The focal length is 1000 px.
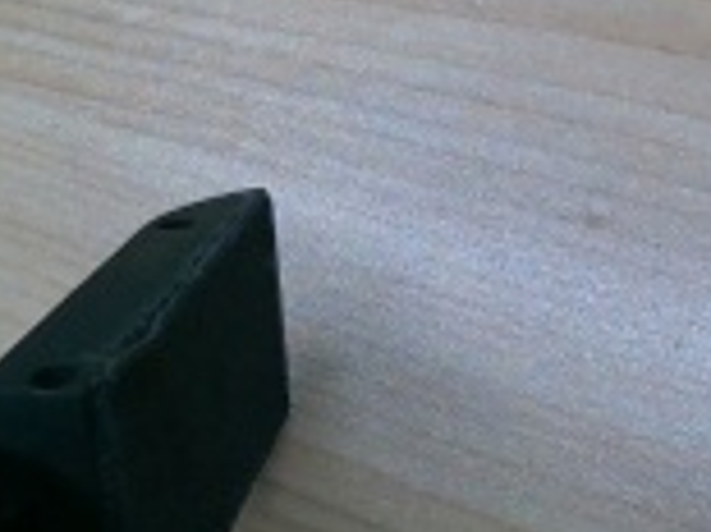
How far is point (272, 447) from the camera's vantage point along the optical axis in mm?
106

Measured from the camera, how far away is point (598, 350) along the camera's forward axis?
0.340 feet

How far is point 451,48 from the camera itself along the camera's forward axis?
4.87 inches

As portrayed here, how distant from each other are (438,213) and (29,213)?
1.84 inches

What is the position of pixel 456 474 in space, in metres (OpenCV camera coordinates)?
(0.010, 0.021, 0.101)

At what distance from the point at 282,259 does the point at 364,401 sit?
2.0 centimetres

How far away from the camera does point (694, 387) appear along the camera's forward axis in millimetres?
100

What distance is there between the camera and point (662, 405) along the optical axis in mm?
100

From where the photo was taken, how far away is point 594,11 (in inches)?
4.83

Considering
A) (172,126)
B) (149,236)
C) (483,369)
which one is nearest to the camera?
(149,236)

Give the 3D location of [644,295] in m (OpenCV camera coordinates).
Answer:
(0.031, 0.003, 0.105)

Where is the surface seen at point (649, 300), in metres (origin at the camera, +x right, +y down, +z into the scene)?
(0.032, 0.004, 0.105)

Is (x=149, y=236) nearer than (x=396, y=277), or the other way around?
(x=149, y=236)

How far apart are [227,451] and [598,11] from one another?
0.242 feet

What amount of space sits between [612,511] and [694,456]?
0.010m

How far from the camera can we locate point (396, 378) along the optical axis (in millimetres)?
106

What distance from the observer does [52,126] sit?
12.8 cm

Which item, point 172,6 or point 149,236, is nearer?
point 149,236

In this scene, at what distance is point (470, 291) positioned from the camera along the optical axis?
10.9 centimetres

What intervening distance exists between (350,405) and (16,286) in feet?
0.132

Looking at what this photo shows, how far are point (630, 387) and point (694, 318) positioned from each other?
0.011 m

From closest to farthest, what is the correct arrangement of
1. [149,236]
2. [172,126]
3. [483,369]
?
[149,236] → [483,369] → [172,126]

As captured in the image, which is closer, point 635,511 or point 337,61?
point 635,511
